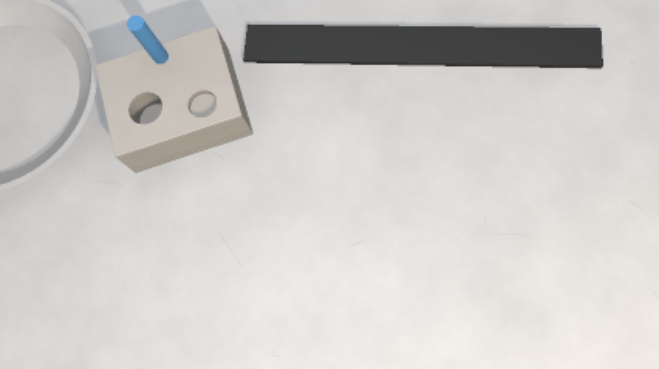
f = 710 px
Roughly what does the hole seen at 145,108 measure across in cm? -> 3
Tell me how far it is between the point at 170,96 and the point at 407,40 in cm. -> 19
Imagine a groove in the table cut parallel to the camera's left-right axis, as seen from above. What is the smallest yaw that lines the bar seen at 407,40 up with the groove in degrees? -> 4
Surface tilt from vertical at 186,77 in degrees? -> 90
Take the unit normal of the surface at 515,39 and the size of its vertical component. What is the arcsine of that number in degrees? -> 90
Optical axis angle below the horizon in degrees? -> 73
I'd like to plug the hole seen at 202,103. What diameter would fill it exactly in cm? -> 2
